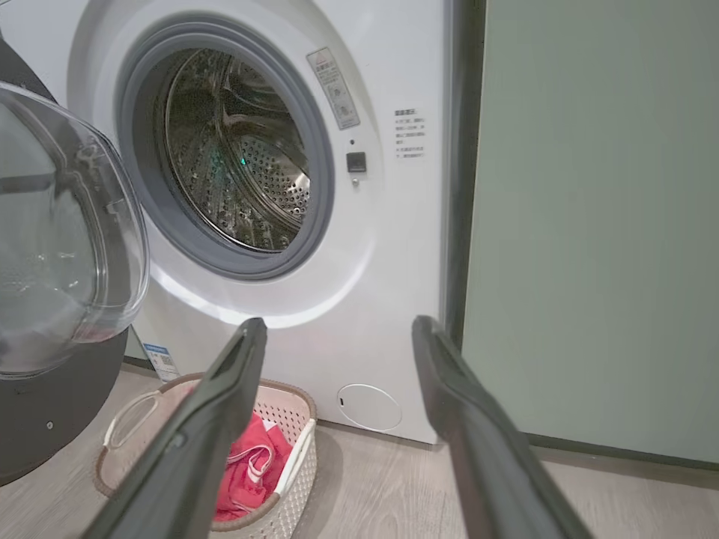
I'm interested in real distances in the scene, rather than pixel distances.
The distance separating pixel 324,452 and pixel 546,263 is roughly 49 centimetres.
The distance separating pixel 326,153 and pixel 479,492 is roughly 43 centimetres.
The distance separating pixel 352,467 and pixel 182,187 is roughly 57 centimetres.
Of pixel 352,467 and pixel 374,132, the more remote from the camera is pixel 352,467.
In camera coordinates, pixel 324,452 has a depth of 64 centimetres.
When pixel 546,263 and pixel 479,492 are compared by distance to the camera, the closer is pixel 479,492.
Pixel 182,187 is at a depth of 63 centimetres.
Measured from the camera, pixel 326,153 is 45 centimetres away.
